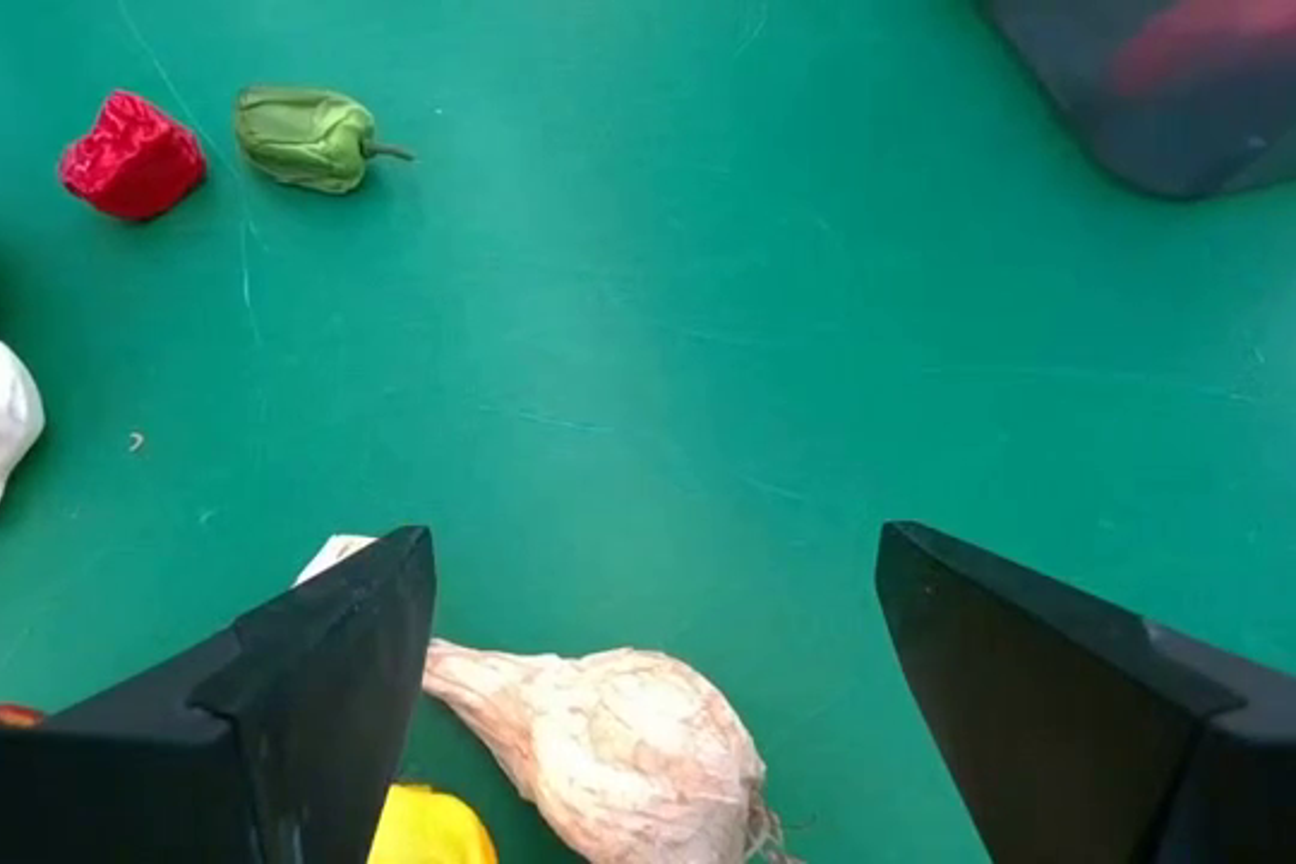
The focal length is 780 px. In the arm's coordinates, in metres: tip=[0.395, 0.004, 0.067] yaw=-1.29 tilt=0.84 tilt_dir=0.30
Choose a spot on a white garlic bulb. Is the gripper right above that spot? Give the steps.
White garlic bulb: at (613, 735)
Spot straight below the gripper: (635, 641)
Offset right in the image ≈ -0.004 m
Offset up in the image ≈ -0.018 m
Image right, in the arm's axes = (cos(yaw), sin(yaw)) = (cos(-1.29), sin(-1.29)) = (0.277, -0.961)
Image up, in the arm's axes = (-sin(yaw), cos(yaw)) = (0.961, 0.277)
Move = offset right · image right + offset up · image up = -0.004 · (0.277, -0.961) + (-0.018) · (0.961, 0.277) = (-0.018, -0.001) m
New position = tip + move = (0.395, 0.004) + (-0.018, -0.001) = (0.377, 0.003) m
Distance to move = √((-0.018)² + (-0.001)²) = 0.018 m
Lined up (within 0.02 m)? 0.018 < 0.02, so yes
